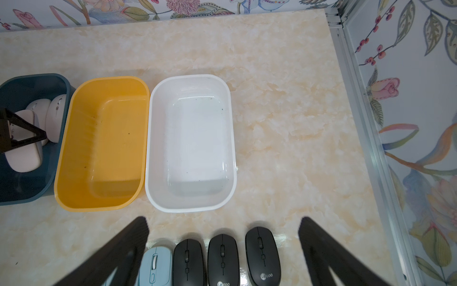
Question: How far is the black mice located at 223,257 in front of your fingers, counting only the direction they point? Give it in centimetres.
Answer: 10.3

Question: To point the jaws dead-on at the black mice located at 223,257, how much should they move horizontally and vertically in the gripper's frame? Give it in centimetres. Positive means left and down.
Answer: [0.2, 21.9]

